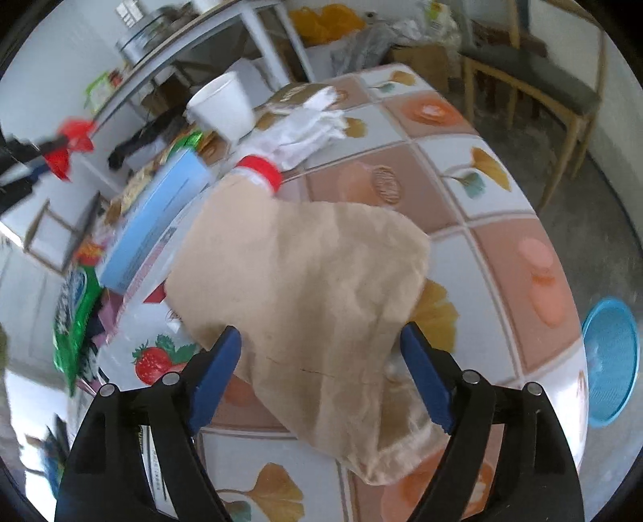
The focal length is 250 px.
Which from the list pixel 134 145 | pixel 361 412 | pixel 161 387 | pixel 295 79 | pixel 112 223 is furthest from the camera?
pixel 295 79

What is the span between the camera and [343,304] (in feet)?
0.417

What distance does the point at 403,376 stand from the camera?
0.105 m

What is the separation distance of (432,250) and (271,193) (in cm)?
11.7

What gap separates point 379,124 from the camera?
20.9cm

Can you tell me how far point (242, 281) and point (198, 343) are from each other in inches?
1.72

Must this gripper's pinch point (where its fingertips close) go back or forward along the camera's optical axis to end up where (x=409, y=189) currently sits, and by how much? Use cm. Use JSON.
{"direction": "forward", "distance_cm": 3.1}

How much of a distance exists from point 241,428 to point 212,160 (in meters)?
0.307

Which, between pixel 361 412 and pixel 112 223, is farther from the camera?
pixel 112 223

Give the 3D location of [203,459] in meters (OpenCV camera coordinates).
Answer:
(-0.077, 0.131, 0.114)

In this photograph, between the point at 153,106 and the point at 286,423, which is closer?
the point at 286,423

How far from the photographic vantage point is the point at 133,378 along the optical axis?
0.321 ft

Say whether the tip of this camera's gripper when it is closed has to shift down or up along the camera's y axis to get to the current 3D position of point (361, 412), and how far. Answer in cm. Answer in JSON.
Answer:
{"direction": "down", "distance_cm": 3.1}

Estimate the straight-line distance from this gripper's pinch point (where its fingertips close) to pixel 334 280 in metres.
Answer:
0.030

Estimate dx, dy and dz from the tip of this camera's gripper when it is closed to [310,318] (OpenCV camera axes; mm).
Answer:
(-6, -8, 1)

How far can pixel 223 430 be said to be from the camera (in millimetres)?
122

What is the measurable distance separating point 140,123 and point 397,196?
5.840 ft

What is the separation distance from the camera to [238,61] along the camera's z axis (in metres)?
0.905

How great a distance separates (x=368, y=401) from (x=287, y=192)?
0.547 ft

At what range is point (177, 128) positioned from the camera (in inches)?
38.56

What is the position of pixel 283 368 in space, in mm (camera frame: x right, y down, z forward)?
(-19, 55, 124)

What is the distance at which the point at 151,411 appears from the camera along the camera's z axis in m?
0.051

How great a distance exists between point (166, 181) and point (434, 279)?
19.9cm

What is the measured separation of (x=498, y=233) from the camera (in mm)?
125

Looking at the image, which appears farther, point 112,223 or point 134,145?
point 134,145

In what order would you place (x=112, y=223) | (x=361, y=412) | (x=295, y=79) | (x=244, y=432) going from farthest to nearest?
1. (x=295, y=79)
2. (x=112, y=223)
3. (x=244, y=432)
4. (x=361, y=412)

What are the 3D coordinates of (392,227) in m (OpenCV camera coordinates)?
(0.044, -0.022, 0.140)
